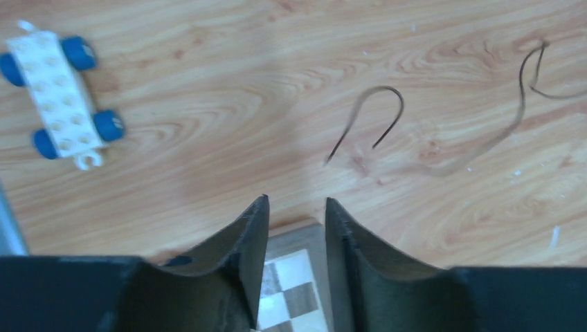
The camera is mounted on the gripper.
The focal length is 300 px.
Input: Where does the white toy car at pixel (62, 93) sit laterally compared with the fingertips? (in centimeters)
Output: left by 19.0 centimeters
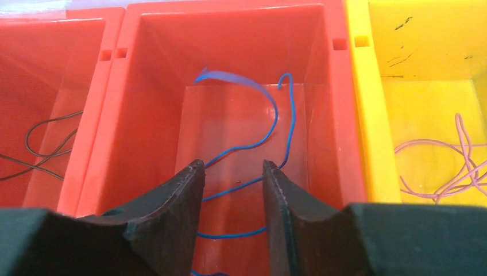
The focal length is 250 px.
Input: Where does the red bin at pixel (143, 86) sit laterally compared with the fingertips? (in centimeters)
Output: left by 5.1 centimeters
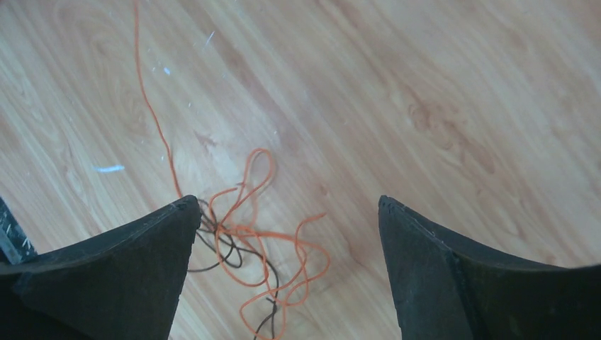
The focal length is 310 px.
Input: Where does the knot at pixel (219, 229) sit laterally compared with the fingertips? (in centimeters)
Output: left by 6.3 centimeters
